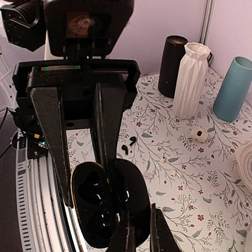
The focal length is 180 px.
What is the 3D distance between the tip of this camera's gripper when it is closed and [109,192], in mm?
23

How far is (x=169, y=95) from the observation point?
2.060 feet

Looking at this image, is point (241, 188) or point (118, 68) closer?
point (118, 68)

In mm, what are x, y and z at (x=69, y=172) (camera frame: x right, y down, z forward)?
(-36, 29, 106)

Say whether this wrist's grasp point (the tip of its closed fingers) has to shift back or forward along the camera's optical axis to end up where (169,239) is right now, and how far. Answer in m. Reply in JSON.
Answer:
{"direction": "back", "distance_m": 0.031}

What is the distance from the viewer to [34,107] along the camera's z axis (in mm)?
107

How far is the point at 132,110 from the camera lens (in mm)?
605

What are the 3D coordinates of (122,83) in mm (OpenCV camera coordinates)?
(-3, -31, 129)

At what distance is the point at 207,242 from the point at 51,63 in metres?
0.446

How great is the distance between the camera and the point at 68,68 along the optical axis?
0.125m

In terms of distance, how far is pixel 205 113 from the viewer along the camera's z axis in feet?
1.898

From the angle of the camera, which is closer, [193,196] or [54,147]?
[54,147]

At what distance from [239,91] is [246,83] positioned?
0.112ft

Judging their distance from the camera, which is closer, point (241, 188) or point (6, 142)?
point (241, 188)

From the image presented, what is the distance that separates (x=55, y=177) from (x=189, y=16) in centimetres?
79.4

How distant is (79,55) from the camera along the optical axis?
0.438ft

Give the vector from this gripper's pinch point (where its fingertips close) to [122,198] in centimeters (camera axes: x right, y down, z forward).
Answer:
(-1.1, -1.1, 0.2)

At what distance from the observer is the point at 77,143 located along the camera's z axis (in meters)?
0.532

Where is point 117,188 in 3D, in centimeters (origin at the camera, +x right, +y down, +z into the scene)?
(-0.5, 3.6, 10.0)

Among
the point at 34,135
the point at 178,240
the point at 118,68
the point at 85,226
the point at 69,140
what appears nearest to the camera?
the point at 85,226

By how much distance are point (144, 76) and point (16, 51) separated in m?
0.555

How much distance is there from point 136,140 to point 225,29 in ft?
1.925

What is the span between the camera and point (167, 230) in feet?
0.226

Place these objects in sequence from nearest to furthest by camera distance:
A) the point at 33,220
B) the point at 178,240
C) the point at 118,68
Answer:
the point at 118,68
the point at 178,240
the point at 33,220

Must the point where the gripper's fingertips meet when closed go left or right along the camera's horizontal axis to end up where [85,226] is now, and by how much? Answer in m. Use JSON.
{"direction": "left", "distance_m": 0.033}

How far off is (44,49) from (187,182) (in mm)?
635

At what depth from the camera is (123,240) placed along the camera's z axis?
6.4 centimetres
